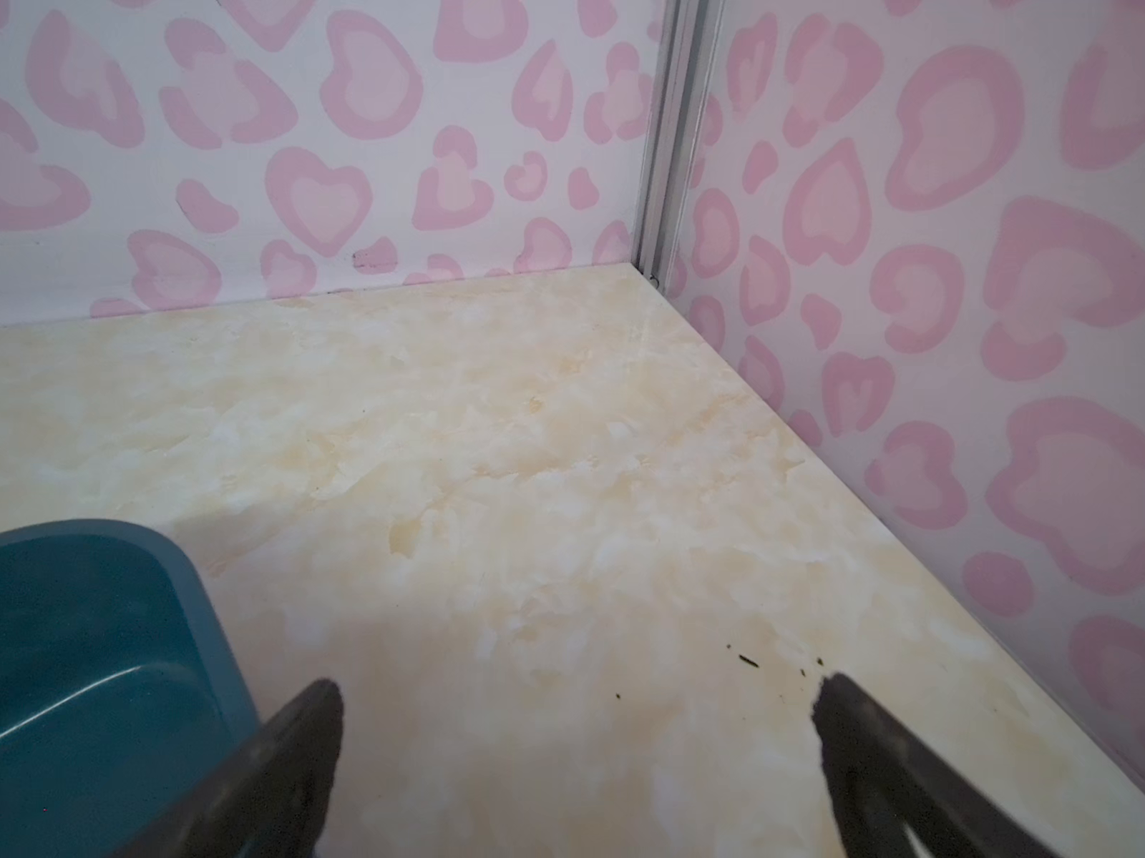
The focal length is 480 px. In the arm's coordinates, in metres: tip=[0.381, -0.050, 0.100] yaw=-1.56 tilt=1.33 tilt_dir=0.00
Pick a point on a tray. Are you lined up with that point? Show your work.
Tray: pixel (79, 564)
Spot straight below the gripper: (557, 827)
Error right in the image ≈ -0.155 m
Error up in the image ≈ 0.053 m
Image right, in the arm's axes = (cos(yaw), sin(yaw)) = (cos(-1.56), sin(-1.56)) = (0.011, -1.000)
Image up, in the arm's axes = (-sin(yaw), cos(yaw)) = (1.000, 0.011)
Move = error right × image right + error up × image up = -0.155 × (0.011, -1.000) + 0.053 × (1.000, 0.011) = (0.051, 0.156) m
Target = tip + move = (0.381, -0.050) + (0.051, 0.156) = (0.432, 0.106) m
Length of the move = √(0.051² + 0.156²) = 0.164 m
Lined up (within 0.02 m)? 0.164 ≥ 0.02, so no
